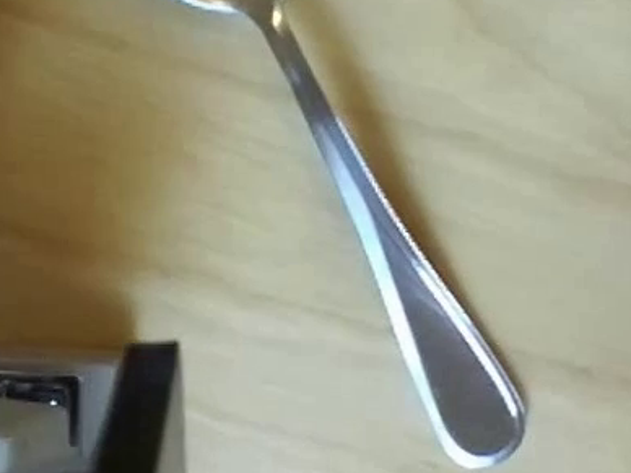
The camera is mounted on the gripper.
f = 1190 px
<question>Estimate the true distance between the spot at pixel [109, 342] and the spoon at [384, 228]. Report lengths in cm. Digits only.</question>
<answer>7.7</answer>
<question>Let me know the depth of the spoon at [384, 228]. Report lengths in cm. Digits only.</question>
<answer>29.9</answer>
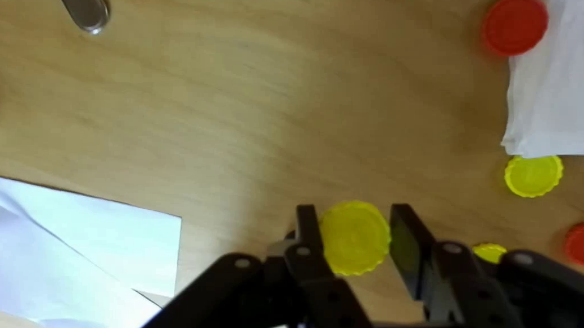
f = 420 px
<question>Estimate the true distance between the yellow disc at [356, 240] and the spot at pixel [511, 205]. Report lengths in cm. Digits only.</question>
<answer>16.5</answer>
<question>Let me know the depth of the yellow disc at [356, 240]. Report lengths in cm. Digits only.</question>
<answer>16.4</answer>
